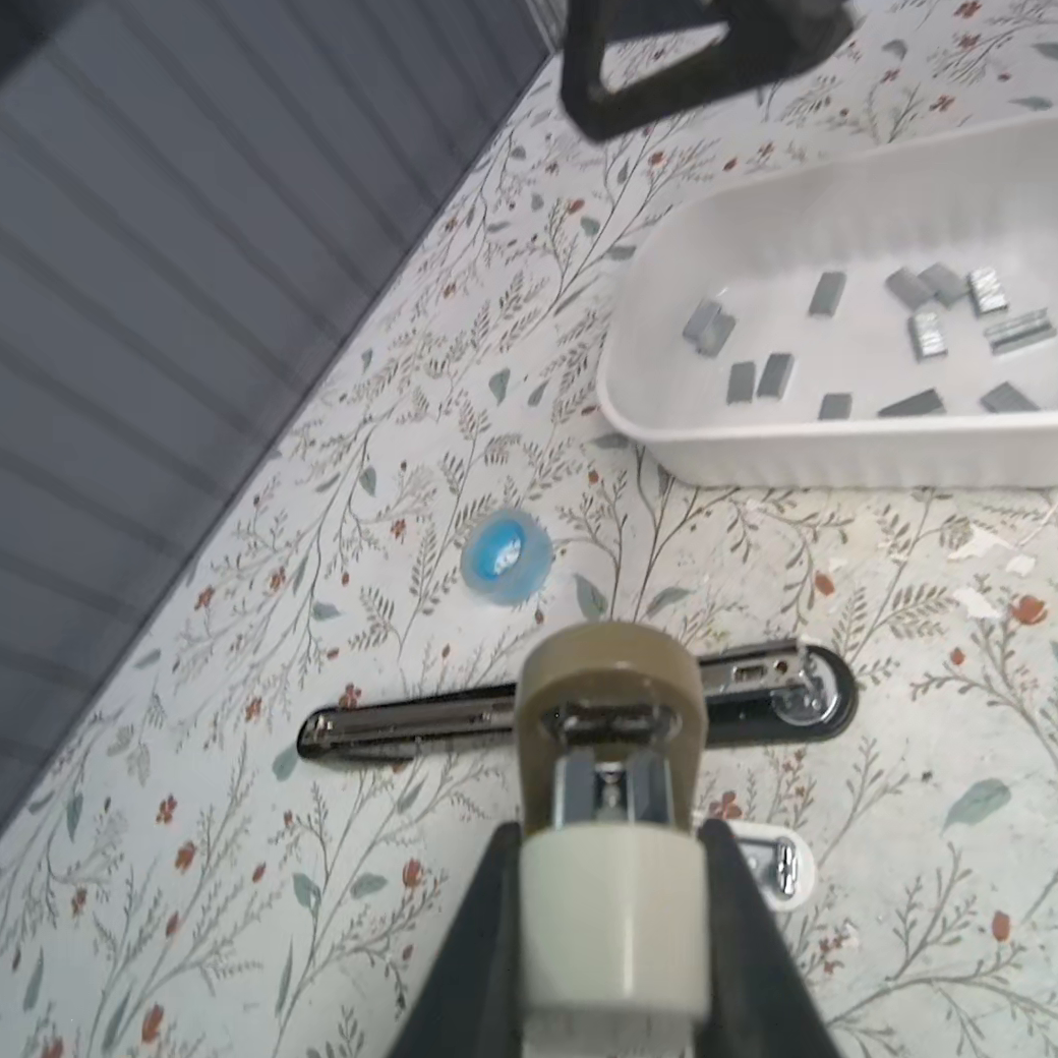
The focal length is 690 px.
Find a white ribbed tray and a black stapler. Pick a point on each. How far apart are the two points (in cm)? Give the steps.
White ribbed tray: pixel (877, 466), depth ≈ 30.2 cm
Black stapler: pixel (414, 715), depth ≈ 34.6 cm
Difference across the image ≈ 24.6 cm
Depth difference = 34.6 - 30.2 = 4.4 cm
Straight-line distance = √(difference across the image² + depth difference²) = √(24.6² + 4.4²) = 25.0 cm
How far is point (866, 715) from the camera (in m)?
0.281
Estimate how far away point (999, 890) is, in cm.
23.5
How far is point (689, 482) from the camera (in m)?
0.368
